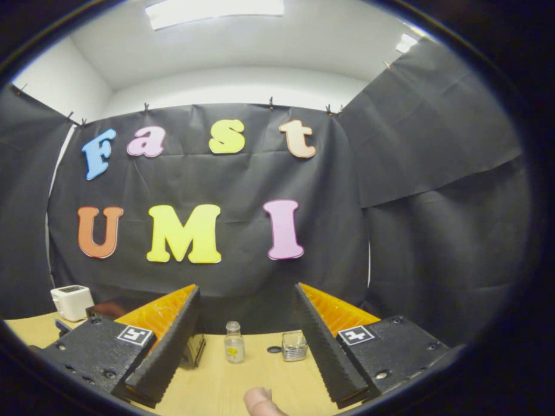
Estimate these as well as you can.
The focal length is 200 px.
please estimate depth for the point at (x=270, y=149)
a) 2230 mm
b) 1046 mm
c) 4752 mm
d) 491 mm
b
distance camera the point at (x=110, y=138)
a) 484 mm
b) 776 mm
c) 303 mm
b
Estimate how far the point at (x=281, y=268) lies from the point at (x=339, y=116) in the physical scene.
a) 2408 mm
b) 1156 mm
b
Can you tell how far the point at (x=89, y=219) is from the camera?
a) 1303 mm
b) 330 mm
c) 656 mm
c
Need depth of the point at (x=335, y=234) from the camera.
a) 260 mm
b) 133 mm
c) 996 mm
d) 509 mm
c
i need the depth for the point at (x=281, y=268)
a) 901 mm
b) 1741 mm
a
